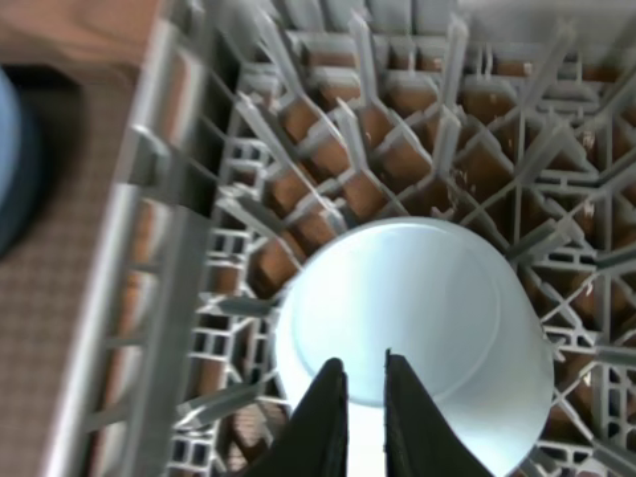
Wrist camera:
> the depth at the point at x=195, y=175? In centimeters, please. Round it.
29cm, roughly.
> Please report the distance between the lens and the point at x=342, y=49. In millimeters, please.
I'd estimate 318mm.
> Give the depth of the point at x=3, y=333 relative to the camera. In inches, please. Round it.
Close to 13in.
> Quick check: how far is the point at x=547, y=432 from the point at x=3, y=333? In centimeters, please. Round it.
I'd say 38cm.
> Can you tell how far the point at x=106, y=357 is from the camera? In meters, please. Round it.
That's 0.22m.
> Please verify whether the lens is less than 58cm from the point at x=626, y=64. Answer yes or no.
yes
